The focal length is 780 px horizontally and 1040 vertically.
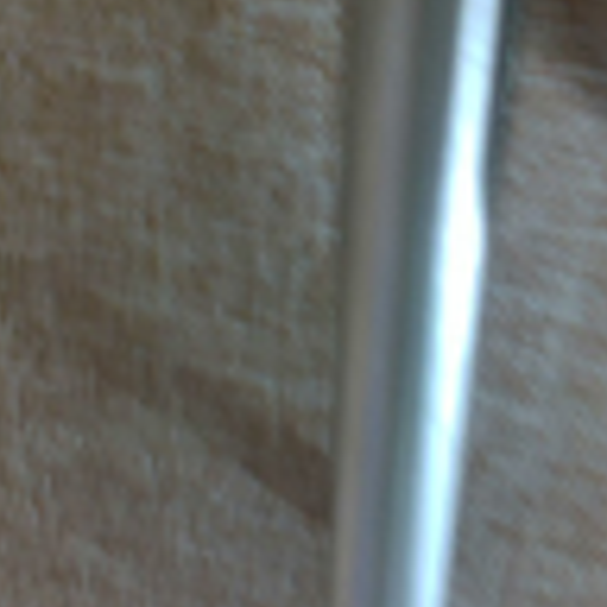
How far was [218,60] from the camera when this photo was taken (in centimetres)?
9.2

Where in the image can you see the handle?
[414,344]

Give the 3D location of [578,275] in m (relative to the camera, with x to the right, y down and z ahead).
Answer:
(0.032, -0.002, 0.093)

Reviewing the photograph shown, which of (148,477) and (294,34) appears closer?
(294,34)

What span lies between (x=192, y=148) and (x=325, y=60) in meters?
0.020

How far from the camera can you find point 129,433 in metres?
0.123

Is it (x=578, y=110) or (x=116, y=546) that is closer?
(x=578, y=110)

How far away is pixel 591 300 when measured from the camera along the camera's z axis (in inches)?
3.72

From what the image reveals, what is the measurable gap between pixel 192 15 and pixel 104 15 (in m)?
0.011

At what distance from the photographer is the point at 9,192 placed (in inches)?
4.23

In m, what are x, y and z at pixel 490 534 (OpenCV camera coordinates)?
(0.027, 0.025, 0.115)

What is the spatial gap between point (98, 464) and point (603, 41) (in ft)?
0.292

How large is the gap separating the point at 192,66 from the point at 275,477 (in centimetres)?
5.0

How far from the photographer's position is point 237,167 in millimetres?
97

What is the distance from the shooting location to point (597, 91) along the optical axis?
84 mm

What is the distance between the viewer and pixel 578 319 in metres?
0.096

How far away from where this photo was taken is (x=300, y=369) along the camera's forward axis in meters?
0.109
